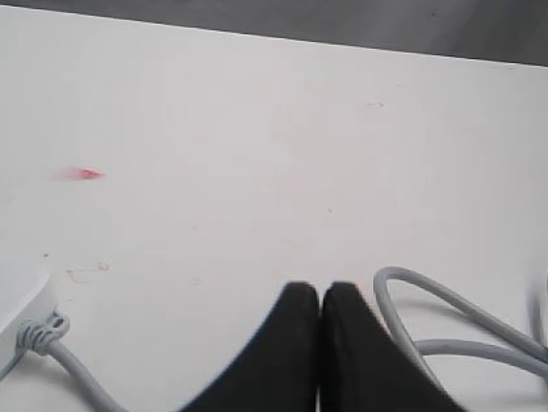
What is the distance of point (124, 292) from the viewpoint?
37.2cm

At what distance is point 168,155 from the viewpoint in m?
0.485

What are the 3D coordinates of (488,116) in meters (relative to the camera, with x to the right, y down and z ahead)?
(0.188, -0.078, 0.557)

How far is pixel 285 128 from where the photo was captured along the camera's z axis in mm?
526

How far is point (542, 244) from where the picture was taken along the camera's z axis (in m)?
0.420

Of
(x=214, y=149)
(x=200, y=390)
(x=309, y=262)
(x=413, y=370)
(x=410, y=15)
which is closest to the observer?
(x=413, y=370)

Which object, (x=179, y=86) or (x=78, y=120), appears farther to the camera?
(x=179, y=86)

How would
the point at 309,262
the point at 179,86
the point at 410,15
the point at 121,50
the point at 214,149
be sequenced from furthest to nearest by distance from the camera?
1. the point at 410,15
2. the point at 121,50
3. the point at 179,86
4. the point at 214,149
5. the point at 309,262

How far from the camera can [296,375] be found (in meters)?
0.083

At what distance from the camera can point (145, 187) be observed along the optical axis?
1.485ft

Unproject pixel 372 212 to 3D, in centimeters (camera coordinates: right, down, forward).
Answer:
(6.7, 0.5, 43.9)

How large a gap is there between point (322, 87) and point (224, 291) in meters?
0.273

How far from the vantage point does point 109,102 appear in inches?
21.54

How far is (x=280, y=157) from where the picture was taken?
1.613 ft

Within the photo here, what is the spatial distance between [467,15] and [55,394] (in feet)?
3.548

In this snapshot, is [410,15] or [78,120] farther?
[410,15]

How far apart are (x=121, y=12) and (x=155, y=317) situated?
3.329 ft

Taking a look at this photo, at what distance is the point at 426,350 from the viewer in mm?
337

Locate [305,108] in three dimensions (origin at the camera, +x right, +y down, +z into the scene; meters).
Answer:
(0.027, -0.084, 0.554)

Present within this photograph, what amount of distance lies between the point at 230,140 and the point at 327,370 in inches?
16.44

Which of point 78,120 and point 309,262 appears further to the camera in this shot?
point 78,120

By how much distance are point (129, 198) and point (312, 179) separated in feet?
0.420

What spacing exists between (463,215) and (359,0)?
2.777 ft
